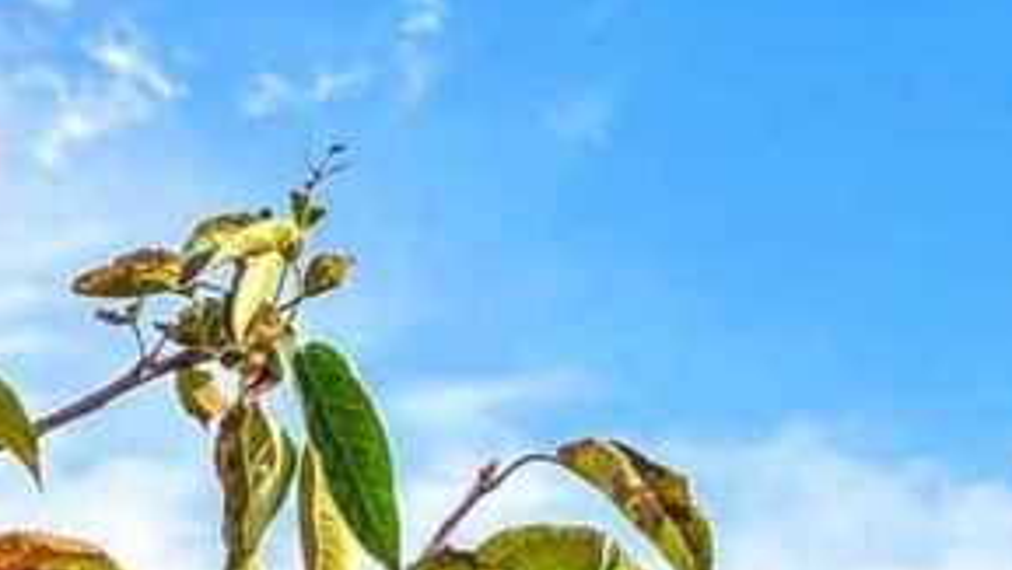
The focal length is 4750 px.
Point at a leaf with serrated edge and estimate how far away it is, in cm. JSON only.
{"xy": [351, 449], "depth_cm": 177.0}
